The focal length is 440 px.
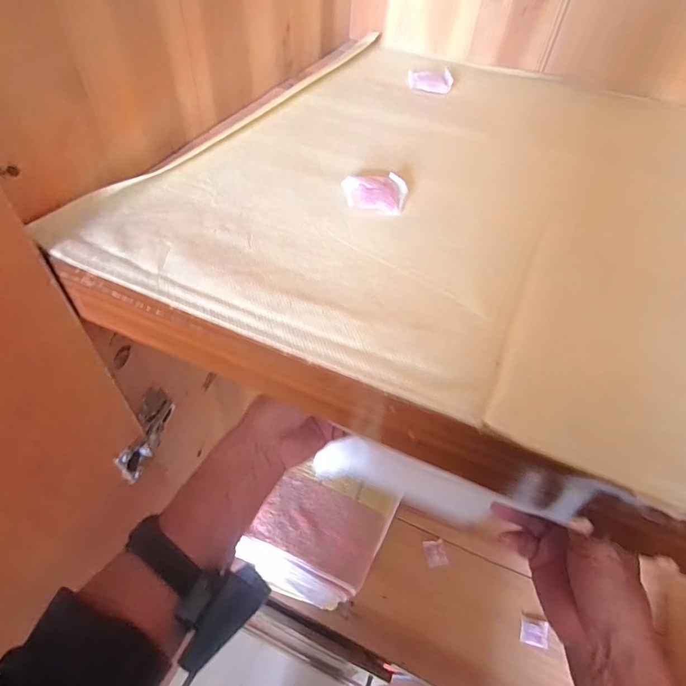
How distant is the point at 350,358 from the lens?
208 millimetres

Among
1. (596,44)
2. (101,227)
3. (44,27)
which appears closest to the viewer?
(44,27)

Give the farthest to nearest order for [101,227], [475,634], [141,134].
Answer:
[475,634], [141,134], [101,227]

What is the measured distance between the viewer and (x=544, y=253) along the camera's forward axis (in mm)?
264

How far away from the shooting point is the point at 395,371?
0.205 metres

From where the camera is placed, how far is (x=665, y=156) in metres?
0.367

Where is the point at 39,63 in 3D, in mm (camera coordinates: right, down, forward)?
(-149, -137, 217)

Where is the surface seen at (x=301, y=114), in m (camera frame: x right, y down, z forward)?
(-0.035, -0.197, 0.380)

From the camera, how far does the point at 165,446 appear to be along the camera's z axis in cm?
44.3

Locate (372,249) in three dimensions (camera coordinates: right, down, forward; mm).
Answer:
(18, -55, 263)

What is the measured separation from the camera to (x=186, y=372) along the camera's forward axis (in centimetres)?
46.0

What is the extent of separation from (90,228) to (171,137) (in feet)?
0.344

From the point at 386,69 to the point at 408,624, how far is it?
0.825m

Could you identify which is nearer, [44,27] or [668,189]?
[44,27]

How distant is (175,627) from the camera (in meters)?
0.308

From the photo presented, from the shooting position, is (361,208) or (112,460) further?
(112,460)

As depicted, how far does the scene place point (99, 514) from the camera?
1.181ft

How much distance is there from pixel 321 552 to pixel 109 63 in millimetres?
655

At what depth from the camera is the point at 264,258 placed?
0.254 m

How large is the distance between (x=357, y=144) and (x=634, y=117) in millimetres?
271

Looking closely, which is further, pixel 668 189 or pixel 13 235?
pixel 668 189

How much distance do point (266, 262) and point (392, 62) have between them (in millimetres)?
347

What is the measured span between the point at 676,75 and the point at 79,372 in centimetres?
57.4
